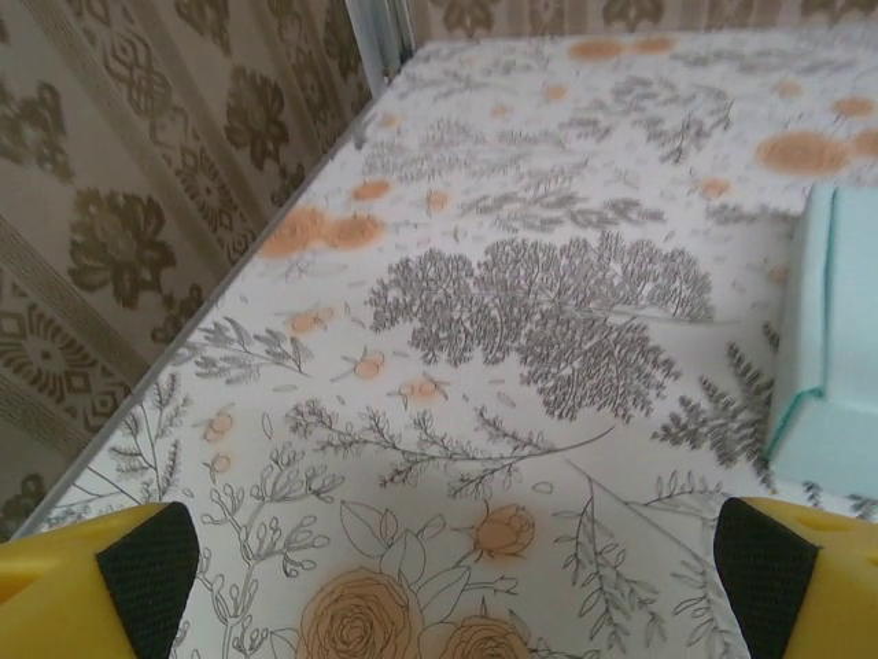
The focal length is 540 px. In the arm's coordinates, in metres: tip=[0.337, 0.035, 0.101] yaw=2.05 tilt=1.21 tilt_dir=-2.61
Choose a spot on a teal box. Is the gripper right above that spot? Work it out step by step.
Teal box: pixel (825, 404)
Going straight down, the gripper lands at: (498, 648)
Offset right in the image ≈ 0.097 m
Offset up in the image ≈ 0.045 m
Image right, in the arm's axes = (cos(yaw), sin(yaw)) = (cos(2.05), sin(2.05)) = (-0.461, 0.887)
Image up, in the arm's axes = (-sin(yaw), cos(yaw)) = (-0.887, -0.461)
Move = offset right · image right + offset up · image up = 0.097 · (-0.461, 0.887) + 0.045 · (-0.887, -0.461) = (-0.085, 0.065) m
Goal = tip + move = (0.337, 0.035) + (-0.085, 0.065) = (0.252, 0.100) m
Distance to move = √((-0.085)² + 0.065²) = 0.107 m
Lined up (within 0.02 m)? 0.107 ≥ 0.02, so no
